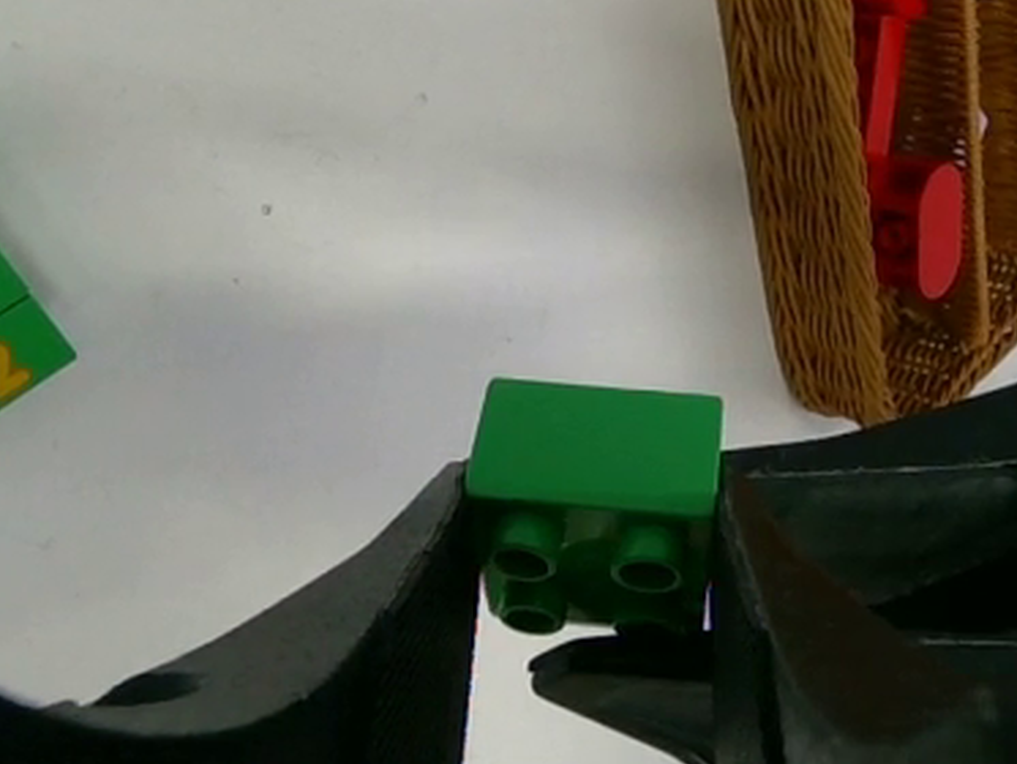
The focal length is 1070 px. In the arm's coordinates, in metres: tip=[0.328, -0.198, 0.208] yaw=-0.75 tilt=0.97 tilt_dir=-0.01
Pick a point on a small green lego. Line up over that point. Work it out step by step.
Small green lego: at (595, 446)
Going straight down, the gripper lands at: (72, 270)
Offset right in the image ≈ -0.009 m (as if seen from straight overhead; perspective puts the point's pixel right of the landing spot)
Offset up in the image ≈ 0.010 m (as if seen from straight overhead; perspective puts the point's pixel below the landing spot)
Image right, in the arm's axes = (cos(yaw), sin(yaw)) = (cos(-0.75), sin(-0.75)) = (0.732, -0.682)
Image up, in the arm's axes = (-sin(yaw), cos(yaw)) = (0.682, 0.732)
Move = offset right × image right + offset up × image up = -0.009 × (0.732, -0.682) + 0.010 × (0.682, 0.732) = (0.000, 0.013) m
New position = tip + move = (0.328, -0.198) + (0.000, 0.013) = (0.328, -0.185) m
Distance to move = √(0.000² + 0.013²) = 0.013 m
Lined up to begin with (within 0.02 m)? 0.013 < 0.02, so yes
